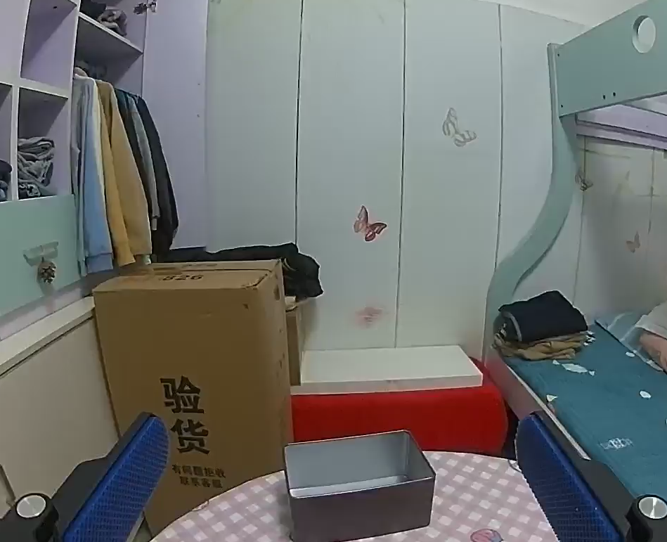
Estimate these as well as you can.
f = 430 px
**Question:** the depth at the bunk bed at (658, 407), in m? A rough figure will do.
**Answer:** Estimated at 1.02 meters.

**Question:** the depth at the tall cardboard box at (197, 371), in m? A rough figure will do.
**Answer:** Estimated at 0.99 meters.

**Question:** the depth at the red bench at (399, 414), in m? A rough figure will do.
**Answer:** Estimated at 1.42 meters.

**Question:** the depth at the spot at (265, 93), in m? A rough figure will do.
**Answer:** Estimated at 1.57 meters.

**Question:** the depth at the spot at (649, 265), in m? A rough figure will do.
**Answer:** Estimated at 1.69 meters.

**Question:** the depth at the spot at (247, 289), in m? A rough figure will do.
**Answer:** Estimated at 0.94 meters.

